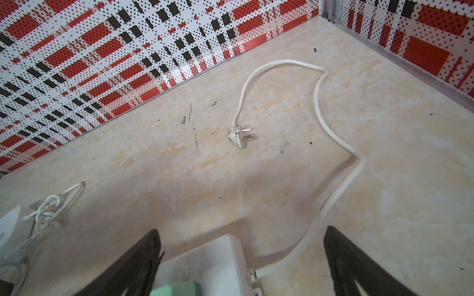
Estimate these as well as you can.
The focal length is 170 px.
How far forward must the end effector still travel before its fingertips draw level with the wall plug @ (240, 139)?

around 6.6 in

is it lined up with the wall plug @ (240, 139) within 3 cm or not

yes

